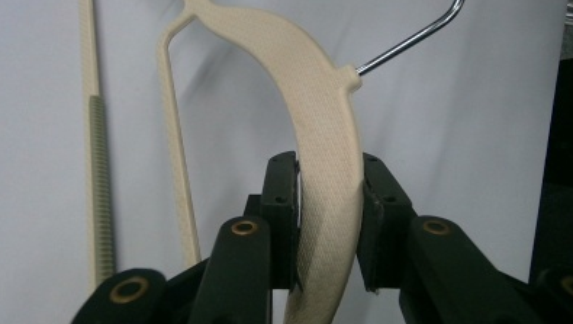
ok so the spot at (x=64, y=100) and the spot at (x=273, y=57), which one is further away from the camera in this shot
spot at (x=64, y=100)

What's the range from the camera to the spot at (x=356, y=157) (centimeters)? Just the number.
8.2

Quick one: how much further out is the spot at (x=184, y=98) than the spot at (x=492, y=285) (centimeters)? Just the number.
10.9

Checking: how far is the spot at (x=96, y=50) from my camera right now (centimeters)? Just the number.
18.4

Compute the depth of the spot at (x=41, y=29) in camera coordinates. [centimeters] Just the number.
19.8

